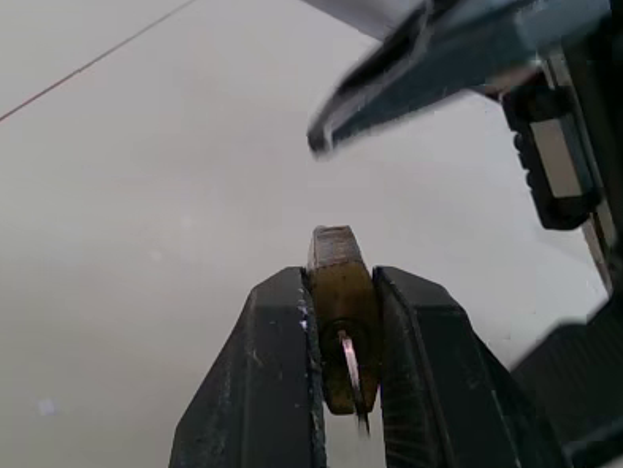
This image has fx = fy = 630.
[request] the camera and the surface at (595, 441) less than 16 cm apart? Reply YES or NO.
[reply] YES
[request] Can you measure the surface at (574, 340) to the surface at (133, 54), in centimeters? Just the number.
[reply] 34.8
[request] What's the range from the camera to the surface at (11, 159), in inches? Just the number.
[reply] 10.9
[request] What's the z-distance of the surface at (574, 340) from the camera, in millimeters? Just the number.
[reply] 134
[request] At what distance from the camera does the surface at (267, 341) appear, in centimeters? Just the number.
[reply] 7.3
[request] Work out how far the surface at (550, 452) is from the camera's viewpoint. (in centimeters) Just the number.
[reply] 6.5
